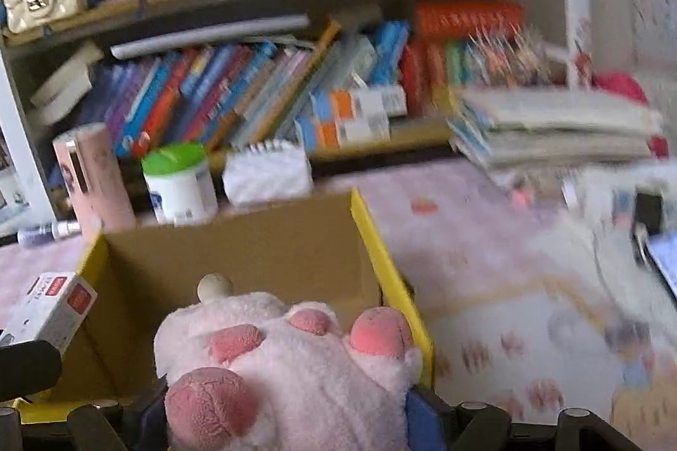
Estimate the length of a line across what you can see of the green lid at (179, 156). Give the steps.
Real size ≈ 9.1 cm
Endpoints: (142, 168), (204, 149)
Apparent size = sqrt((204 - 142)^2 + (168 - 149)^2) = 65 px
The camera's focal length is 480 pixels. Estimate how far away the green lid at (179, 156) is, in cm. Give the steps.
Depth = focal length * real size / apparent size = 480 * 9.1 / 65 = 67.2 cm
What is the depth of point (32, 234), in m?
0.692
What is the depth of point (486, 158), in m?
0.572
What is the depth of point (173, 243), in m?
0.425
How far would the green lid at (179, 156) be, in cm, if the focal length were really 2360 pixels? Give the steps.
Depth = focal length * real size / apparent size = 2360 * 9.1 / 65 = 330.4 cm
